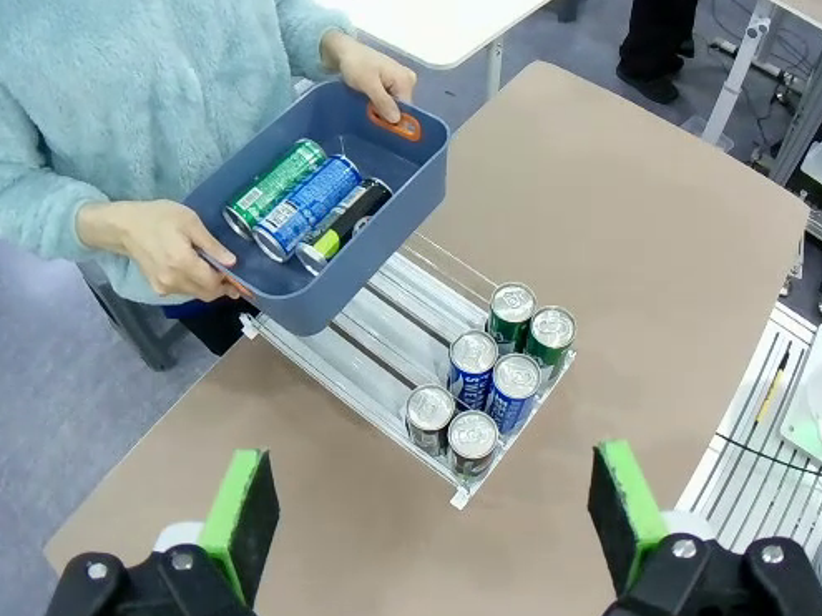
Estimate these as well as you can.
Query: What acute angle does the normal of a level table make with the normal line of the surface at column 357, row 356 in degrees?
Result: Approximately 2°
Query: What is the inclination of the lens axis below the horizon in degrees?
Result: Approximately 61°
